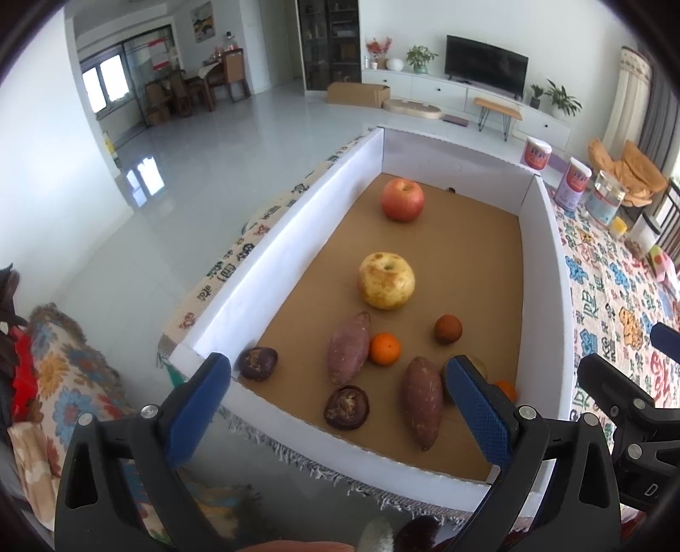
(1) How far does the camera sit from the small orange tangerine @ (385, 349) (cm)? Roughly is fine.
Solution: 25
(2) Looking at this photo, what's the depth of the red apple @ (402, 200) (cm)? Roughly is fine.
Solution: 36
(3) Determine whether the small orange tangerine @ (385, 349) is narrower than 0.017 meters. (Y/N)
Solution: N
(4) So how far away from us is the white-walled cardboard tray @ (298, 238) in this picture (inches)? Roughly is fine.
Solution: 11
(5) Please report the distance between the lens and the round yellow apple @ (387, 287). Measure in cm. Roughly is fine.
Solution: 27
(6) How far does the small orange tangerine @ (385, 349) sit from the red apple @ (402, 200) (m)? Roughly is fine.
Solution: 0.22
